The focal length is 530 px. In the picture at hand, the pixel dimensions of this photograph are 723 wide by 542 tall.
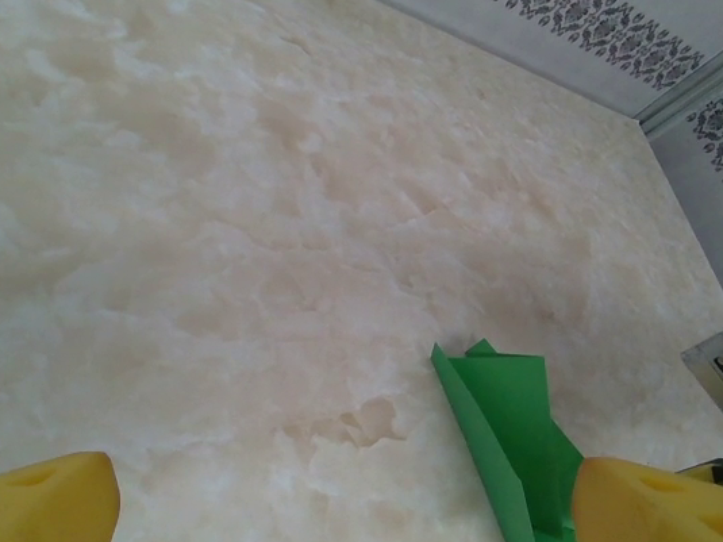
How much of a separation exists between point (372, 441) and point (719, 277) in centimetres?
68.9

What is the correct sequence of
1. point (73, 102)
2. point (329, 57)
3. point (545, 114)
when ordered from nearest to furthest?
point (73, 102) < point (329, 57) < point (545, 114)

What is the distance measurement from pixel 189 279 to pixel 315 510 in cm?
13.8

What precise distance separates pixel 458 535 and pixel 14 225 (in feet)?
0.951

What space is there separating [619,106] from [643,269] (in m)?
0.363

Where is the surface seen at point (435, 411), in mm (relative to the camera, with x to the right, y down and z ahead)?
(47, 90, 338)

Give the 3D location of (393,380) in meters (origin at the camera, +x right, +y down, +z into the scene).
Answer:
(0.020, 0.069, 0.332)

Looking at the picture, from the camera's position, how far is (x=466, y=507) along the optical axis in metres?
0.316

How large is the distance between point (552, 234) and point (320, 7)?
0.992 ft

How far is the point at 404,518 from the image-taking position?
0.290 m

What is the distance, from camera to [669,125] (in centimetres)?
85.5

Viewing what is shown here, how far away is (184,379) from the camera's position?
0.260m

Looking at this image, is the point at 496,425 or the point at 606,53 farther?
the point at 606,53

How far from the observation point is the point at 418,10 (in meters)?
0.605

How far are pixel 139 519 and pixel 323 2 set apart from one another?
450 millimetres

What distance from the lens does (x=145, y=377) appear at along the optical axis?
0.249 m

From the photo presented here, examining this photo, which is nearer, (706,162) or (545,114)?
(545,114)

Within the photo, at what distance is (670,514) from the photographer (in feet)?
0.231

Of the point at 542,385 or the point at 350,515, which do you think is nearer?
the point at 350,515

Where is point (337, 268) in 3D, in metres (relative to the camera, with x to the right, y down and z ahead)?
(-0.016, -0.002, 0.349)

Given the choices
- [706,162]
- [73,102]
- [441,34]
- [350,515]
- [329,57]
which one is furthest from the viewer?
[706,162]

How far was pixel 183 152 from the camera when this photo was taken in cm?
32.5

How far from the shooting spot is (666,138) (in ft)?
2.827
